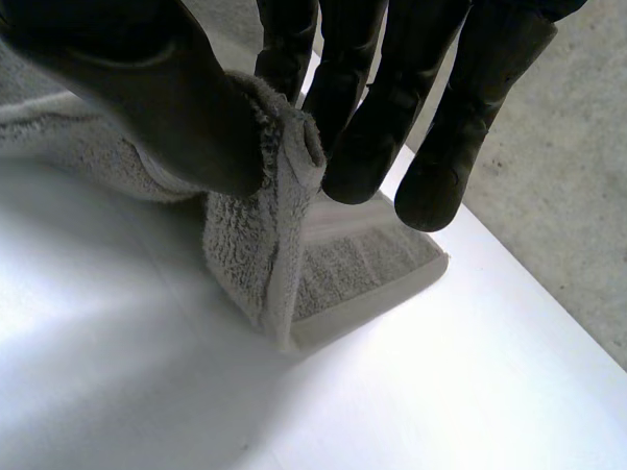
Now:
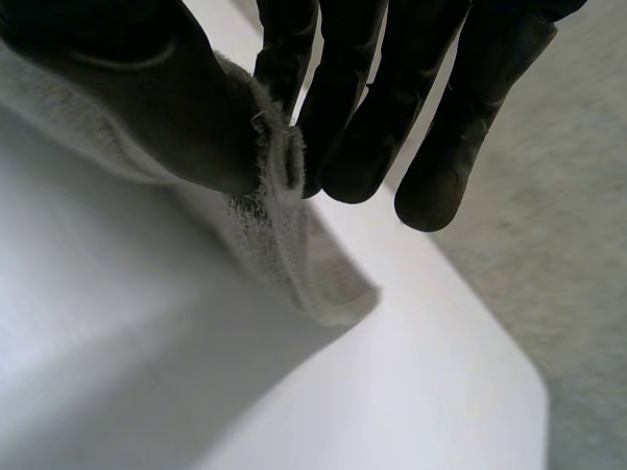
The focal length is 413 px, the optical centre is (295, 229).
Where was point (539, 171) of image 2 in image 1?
out of view
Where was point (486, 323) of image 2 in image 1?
[619, 377]
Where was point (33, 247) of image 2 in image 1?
[118, 285]
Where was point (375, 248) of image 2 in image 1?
[483, 286]
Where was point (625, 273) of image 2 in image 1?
out of view
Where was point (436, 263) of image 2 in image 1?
[546, 302]
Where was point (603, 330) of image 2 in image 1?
out of view
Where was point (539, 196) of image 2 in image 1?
out of view
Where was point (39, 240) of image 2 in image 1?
[124, 276]
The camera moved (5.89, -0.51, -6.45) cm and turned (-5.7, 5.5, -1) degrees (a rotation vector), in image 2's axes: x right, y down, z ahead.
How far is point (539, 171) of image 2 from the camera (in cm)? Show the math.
Same point in image 1: out of view, so can't triangulate
Estimated depth ≈ 59.2 cm
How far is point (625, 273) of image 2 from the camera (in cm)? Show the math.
Same point in image 1: out of view, so can't triangulate
Estimated depth ≈ 56.5 cm
